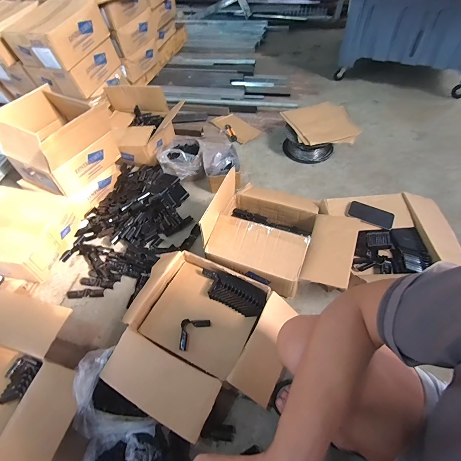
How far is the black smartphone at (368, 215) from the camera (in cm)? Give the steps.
Edge pixels: (347, 207), (393, 223)
Actual size parallel to the image plane ≈ 16.5 cm
Apparent size = √((393 - 347)² + (223 - 207)²) = 49 px
Focal length ≈ 270 px
Distance = focal length × actual size / apparent size = 270 × 16.5 / 49 = 90.9 cm
